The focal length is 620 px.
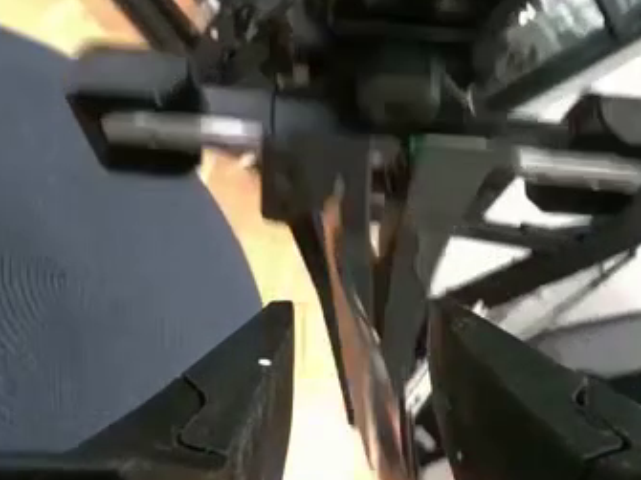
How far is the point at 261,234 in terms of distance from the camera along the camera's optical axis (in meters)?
0.59

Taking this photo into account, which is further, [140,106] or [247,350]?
[140,106]

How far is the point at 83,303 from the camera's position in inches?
13.96

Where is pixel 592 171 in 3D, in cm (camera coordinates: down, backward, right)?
(-2.2, -19.5, 8.5)

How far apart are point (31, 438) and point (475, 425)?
267mm

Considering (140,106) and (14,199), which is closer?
(140,106)

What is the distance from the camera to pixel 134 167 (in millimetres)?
214

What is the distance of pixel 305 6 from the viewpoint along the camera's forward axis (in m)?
0.18

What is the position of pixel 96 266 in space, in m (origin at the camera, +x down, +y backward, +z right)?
(0.016, -0.376, -0.138)

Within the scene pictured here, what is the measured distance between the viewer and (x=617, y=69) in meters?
3.16

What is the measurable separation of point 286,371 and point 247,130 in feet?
0.39

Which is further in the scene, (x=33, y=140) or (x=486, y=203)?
(x=33, y=140)

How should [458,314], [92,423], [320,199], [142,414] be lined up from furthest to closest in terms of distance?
[92,423] → [320,199] → [458,314] → [142,414]

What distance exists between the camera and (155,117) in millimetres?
190

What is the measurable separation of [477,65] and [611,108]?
4.0 centimetres

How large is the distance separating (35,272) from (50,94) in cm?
14.1

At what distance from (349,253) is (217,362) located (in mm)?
99

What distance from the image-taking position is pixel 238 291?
503 mm

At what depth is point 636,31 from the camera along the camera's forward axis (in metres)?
3.13

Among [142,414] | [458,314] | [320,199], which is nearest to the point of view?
[142,414]

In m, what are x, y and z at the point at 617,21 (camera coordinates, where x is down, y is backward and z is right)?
(-1.123, -3.173, 1.524)

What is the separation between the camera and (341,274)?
17.1 centimetres

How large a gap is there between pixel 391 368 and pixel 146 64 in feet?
0.36
